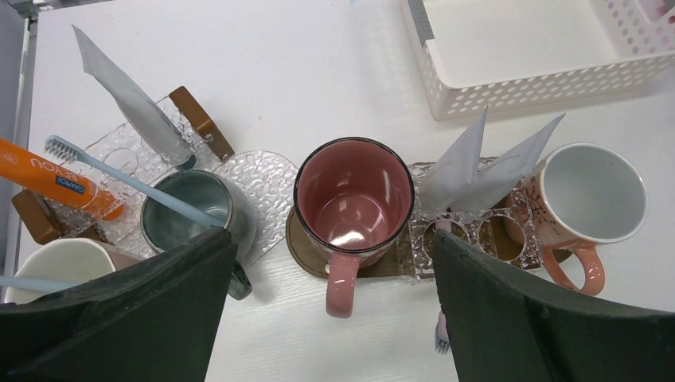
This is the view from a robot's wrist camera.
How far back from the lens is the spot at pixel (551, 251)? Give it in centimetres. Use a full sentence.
The spot at pixel (551, 251) has a depth from the camera of 31.4 centimetres.
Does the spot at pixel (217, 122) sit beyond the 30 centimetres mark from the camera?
yep
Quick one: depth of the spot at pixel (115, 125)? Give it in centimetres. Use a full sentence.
From the viewpoint of this photo, the spot at pixel (115, 125) is 42.9 centimetres away.
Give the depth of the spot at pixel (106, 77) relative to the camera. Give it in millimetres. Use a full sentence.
The spot at pixel (106, 77) has a depth from the camera of 249 millimetres.
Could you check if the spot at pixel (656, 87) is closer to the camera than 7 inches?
nope
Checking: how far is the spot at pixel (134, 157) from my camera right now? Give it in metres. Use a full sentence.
Relative to the camera, the spot at pixel (134, 157) sits at a depth of 0.341 metres.
